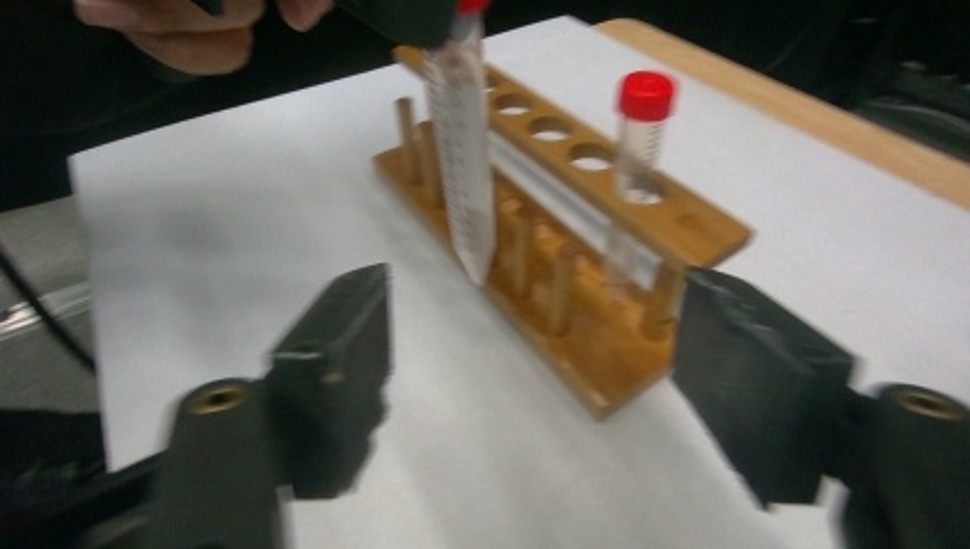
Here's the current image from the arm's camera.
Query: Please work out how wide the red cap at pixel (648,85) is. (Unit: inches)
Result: 0.7
